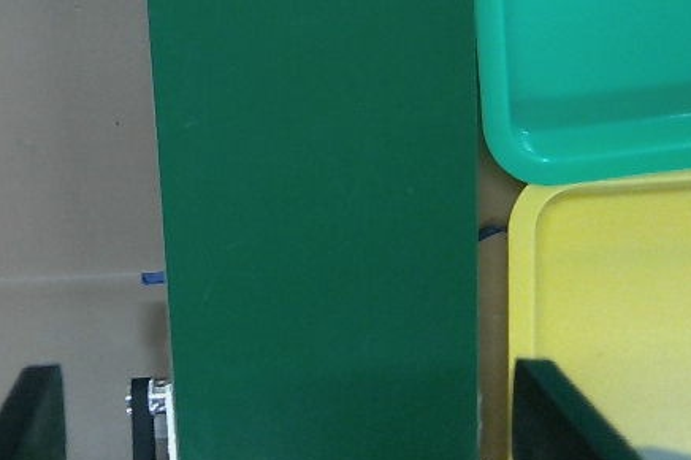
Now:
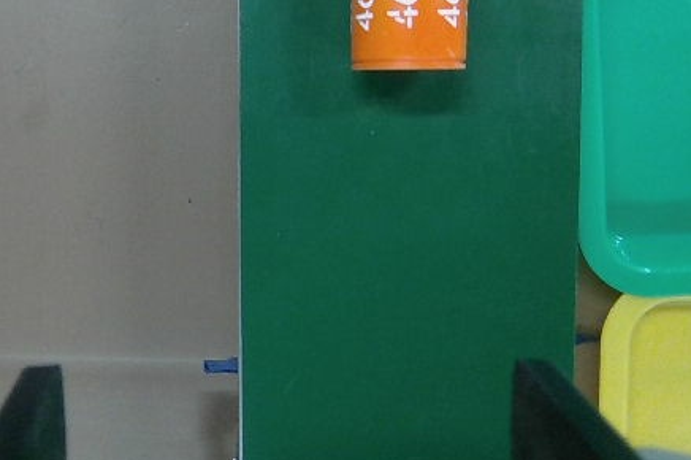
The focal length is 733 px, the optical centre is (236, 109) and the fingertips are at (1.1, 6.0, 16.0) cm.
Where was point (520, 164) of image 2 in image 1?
[418, 70]
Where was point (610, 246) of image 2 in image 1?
[514, 140]
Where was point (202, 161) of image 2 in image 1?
[126, 85]
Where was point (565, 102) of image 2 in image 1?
[459, 12]
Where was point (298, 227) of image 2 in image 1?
[212, 144]
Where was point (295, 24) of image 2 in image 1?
out of view
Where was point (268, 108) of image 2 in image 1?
[178, 30]
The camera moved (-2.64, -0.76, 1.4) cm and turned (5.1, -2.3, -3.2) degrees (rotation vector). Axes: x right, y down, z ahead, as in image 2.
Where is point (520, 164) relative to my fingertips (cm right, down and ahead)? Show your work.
Same point in image 1: (418, 70)
Lens distortion: small
With the camera's turn undone = (418, 70) rotated by (-5.1, 2.3, 3.2) degrees = (450, 146)
Disparity in x = 450 - 520 = -70 px
Pixels from centre = 450 - 236 = 214 px
Depth = (focal length * move right - pixels from centre * move ahead) / disparity = (733 * (-2.64) - 214 * 1.4) / (-70) = (-1935.12 - 299.6) / (-70) = -2234.72 / (-70) = 31.9 cm
Right of the camera = (x - centre x) * depth / focal length = (520 - 236) * 31.9 / 733 = 12.4 cm
Down from the camera = (y - centre y) * depth / focal length = (164 - 109) * 31.9 / 733 = 2.4 cm
Offset = (right, down, depth) - fingertips = (12.4, 2.4, 31.9) - (1.1, 6.0, 16.0) = (11.3, -3.6, 15.9) cm
Is that point where the fingertips would close? no
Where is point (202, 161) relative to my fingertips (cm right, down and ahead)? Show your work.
Same point in image 1: (126, 85)
Lens distortion: small
With the camera's turn undone = (126, 85) rotated by (-5.1, 2.3, 3.2) degrees = (156, 145)
Disparity in x = 156 - 202 = -46 px
Pixels from centre = 156 - 236 = -80 px
Depth = (focal length * move right - pixels from centre * move ahead) / disparity = (733 * (-2.64) - (-80) * 1.4) / (-46) = (-1935.12 - (-112)) / (-46) = -1823.12 / (-46) = 39.6 cm
Right of the camera = (x - centre x) * depth / focal length = (202 - 236) * 39.6 / 733 = -1.8 cm
Down from the camera = (y - centre y) * depth / focal length = (161 - 109) * 39.6 / 733 = 2.8 cm
Offset = (right, down, depth) - fingertips = (-1.8, 2.8, 39.6) - (1.1, 6.0, 16.0) = (-2.9, -3.2, 23.6) cm
Is that point where the fingertips would close? no
